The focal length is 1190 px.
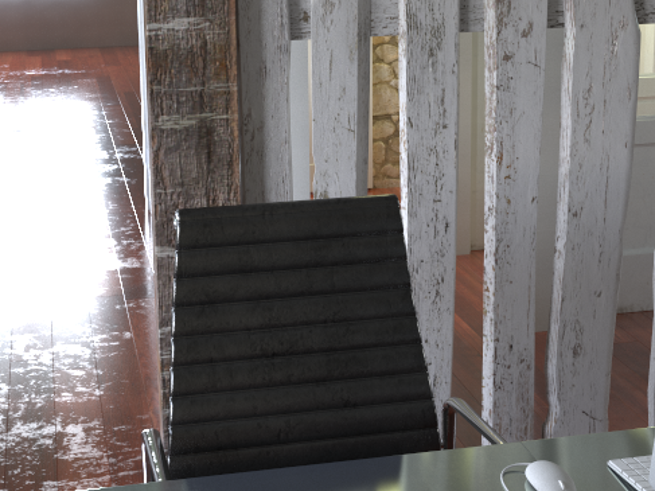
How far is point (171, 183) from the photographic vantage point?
2.40m

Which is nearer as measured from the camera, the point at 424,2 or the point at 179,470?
the point at 179,470

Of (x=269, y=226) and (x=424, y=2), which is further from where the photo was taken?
(x=424, y=2)

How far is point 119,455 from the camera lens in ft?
11.4

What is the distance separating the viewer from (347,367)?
7.26ft

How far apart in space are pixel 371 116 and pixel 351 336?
4.04 m

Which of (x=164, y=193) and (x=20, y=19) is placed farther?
(x=20, y=19)

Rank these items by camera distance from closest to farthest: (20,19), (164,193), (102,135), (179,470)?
(179,470), (164,193), (102,135), (20,19)

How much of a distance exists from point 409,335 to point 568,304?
63 cm

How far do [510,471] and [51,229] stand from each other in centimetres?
414

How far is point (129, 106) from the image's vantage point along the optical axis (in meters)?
8.65

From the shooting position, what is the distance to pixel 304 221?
2.18 m

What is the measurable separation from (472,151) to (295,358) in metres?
3.09

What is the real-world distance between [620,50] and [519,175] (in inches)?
13.7

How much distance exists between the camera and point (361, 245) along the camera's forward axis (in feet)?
7.25

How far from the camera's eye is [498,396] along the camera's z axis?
2766 millimetres

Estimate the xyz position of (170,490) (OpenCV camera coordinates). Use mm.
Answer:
(-230, 353, 1774)

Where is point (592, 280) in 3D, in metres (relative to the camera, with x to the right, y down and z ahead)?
(0.59, 0.07, 2.74)

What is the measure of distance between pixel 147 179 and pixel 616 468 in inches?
170

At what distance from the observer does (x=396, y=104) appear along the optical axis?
20.4ft

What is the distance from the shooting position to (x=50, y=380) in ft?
13.0

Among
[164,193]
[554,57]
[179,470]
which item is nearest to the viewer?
[179,470]

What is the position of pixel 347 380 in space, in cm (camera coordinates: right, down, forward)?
(4, 24, 222)
